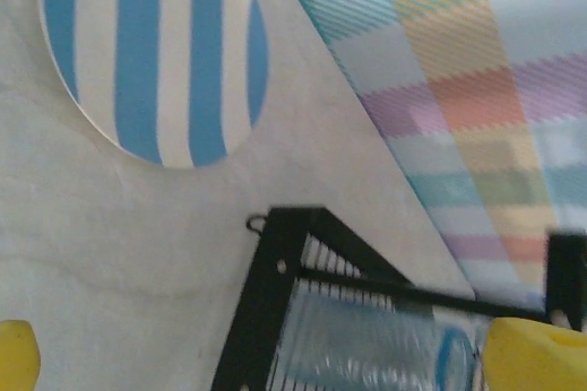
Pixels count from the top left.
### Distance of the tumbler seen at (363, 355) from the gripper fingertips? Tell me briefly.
The straight-line distance between the gripper tips and the tumbler seen at (363, 355) is 0.287 m.

